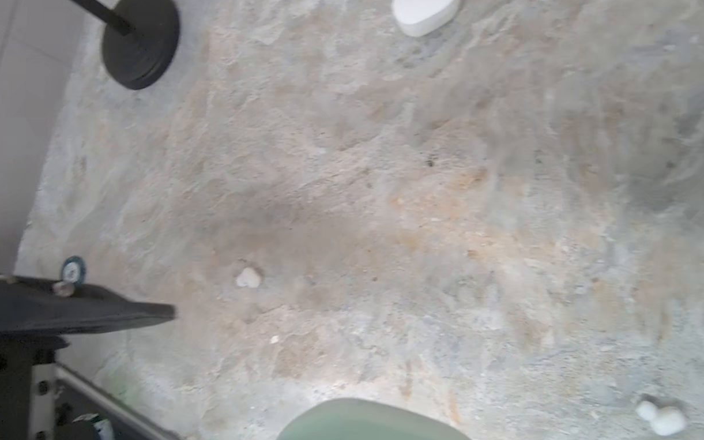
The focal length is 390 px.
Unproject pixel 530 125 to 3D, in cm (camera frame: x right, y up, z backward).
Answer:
(14.9, 7.2, -31.7)

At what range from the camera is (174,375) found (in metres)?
0.427

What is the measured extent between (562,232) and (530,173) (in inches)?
2.04

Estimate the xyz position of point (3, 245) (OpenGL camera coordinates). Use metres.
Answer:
(-0.512, -0.036, -0.609)

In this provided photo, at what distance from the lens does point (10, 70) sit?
0.575 metres

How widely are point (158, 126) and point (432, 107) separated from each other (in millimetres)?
333

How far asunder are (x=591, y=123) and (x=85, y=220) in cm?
57.7

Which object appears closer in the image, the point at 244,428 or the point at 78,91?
the point at 244,428

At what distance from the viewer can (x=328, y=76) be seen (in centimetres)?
40.4

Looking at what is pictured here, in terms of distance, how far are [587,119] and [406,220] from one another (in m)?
0.164

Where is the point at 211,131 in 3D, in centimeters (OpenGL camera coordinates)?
(-15.6, 9.1, -45.5)

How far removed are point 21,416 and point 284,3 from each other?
40.8 centimetres

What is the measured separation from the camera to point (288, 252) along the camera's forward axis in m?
0.392

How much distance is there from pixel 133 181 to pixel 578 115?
485mm

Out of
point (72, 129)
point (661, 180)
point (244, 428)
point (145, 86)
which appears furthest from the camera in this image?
point (72, 129)

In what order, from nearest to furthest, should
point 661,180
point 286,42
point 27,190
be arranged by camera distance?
point 661,180 < point 286,42 < point 27,190

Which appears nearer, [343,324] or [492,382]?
[492,382]

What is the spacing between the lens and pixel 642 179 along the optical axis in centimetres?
27.9

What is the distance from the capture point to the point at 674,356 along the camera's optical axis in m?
0.253

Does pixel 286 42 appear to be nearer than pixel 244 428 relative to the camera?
No

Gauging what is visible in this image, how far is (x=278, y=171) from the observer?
41.0 centimetres

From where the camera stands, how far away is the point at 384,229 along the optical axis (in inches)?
13.95

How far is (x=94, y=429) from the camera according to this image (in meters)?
0.436
